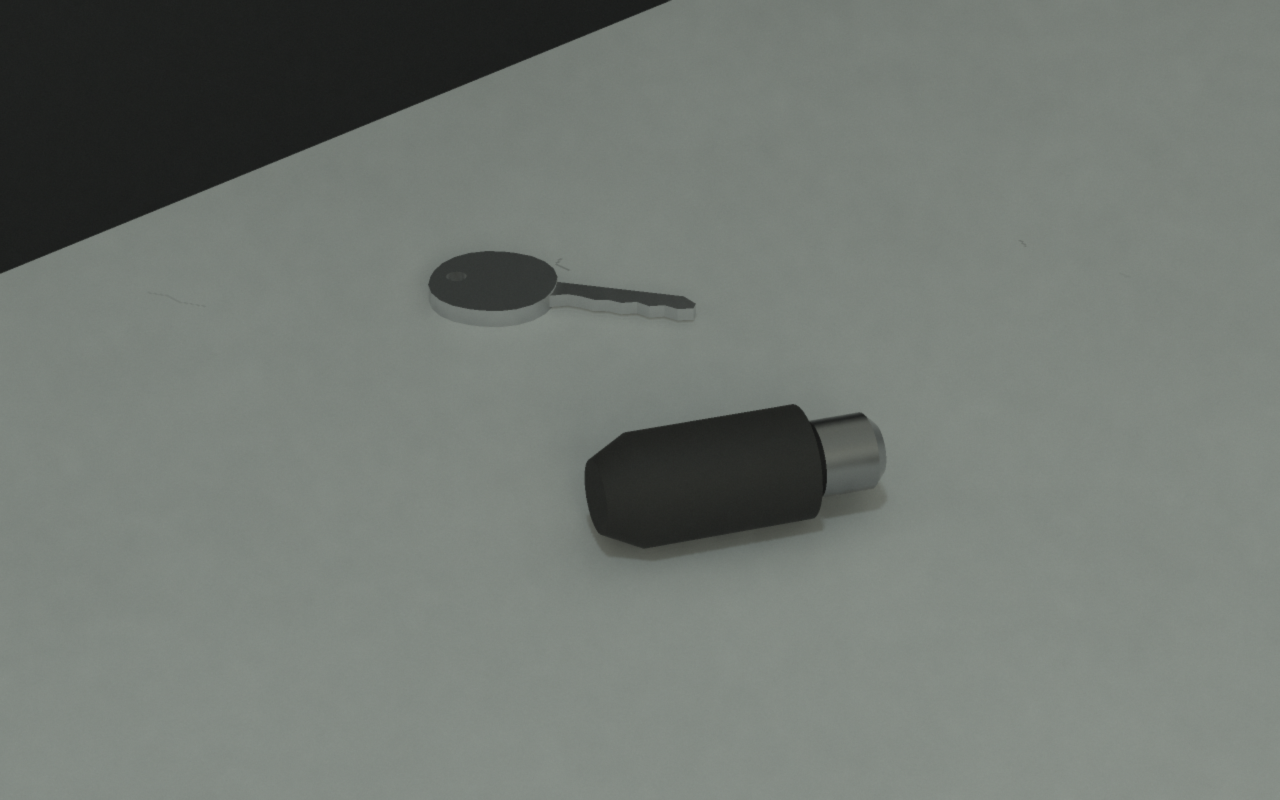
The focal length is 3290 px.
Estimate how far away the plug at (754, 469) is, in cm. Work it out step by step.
Real size ≈ 5.3 cm
Edge pixels: (586, 498), (884, 448)
Size in pixels = √((884 − 586)² + (498 − 448)²) = 302 px
Depth = focal length × real size / size in pixels = 3290 × 5.3 / 302 = 57.7 cm
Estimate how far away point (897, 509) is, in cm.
58.4
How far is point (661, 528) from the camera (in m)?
0.56
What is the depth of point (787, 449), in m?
0.57
